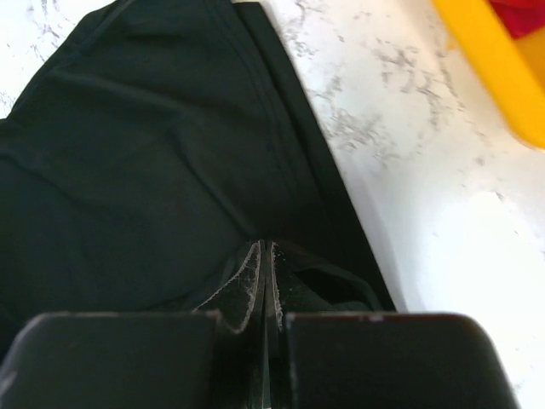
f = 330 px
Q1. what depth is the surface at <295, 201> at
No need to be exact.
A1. 8 in.

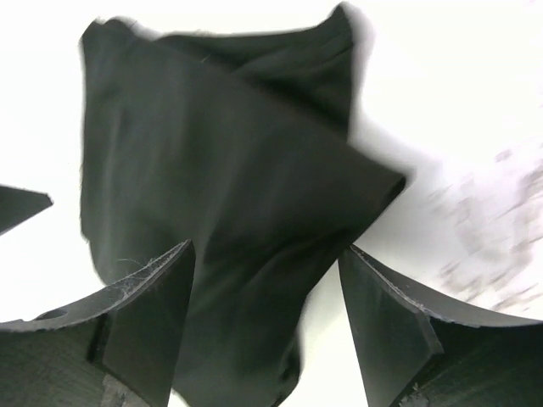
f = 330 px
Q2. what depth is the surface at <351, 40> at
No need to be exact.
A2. 6 in.

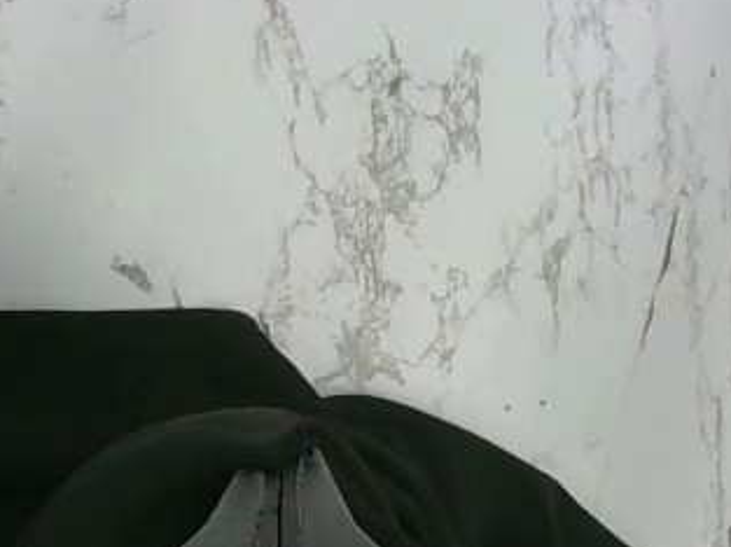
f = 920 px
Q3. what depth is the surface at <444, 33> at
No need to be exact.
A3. 15 in.

